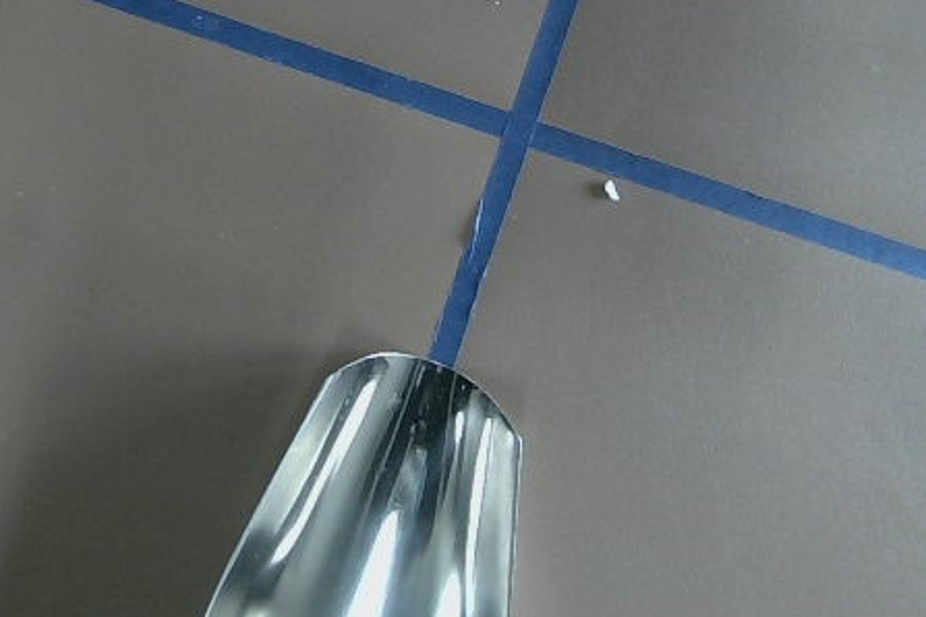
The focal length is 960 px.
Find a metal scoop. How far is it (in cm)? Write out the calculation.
Location: (367, 580)
Edges: (247, 528), (512, 545)
Apparent size = sqrt((512 - 247)**2 + (545 - 528)**2) = 266 px
Actual size ~ 9.0 cm
Depth = focal length * actual size / apparent size = 960 * 9.0 / 266 = 32.5 cm
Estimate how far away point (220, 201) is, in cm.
34.5
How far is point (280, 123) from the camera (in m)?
0.346
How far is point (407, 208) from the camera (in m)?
0.345
